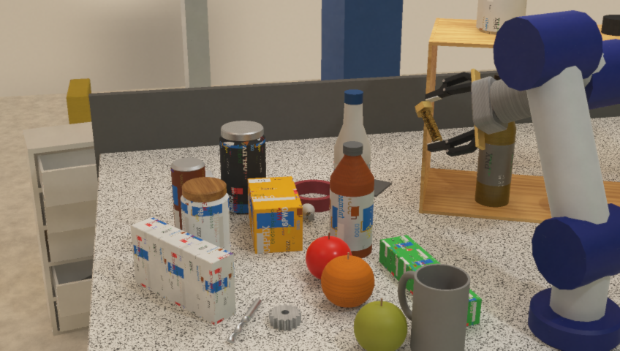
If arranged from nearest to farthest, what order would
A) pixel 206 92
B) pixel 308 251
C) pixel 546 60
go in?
pixel 546 60, pixel 308 251, pixel 206 92

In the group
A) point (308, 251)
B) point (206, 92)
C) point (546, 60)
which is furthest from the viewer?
point (206, 92)

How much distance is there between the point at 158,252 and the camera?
1.090 metres

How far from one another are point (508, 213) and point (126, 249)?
64.5 cm

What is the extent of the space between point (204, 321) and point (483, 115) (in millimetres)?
488

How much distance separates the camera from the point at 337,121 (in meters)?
1.748

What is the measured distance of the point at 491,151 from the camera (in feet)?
4.453

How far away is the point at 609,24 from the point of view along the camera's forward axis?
1315 millimetres

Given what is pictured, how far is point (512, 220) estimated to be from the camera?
1352 mm

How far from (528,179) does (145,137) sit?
2.572 feet

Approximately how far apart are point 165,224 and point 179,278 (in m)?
0.088

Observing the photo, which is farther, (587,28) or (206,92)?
(206,92)

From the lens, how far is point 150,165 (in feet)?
5.229

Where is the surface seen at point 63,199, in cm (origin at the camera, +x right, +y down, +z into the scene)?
(-74.2, 7.1, 238.2)

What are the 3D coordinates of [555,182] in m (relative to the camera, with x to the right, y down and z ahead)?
(0.301, 0.009, 0.972)

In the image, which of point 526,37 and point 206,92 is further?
point 206,92

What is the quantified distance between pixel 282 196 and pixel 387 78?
1.921ft

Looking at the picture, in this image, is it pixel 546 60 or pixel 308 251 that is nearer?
pixel 546 60

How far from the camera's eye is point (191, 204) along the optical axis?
112.7 cm

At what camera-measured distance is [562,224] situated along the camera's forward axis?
95.4cm

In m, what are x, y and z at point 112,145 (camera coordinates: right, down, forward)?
(-0.412, -0.062, 1.658)

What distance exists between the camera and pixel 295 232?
123.3 centimetres

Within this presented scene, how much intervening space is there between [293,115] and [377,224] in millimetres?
461
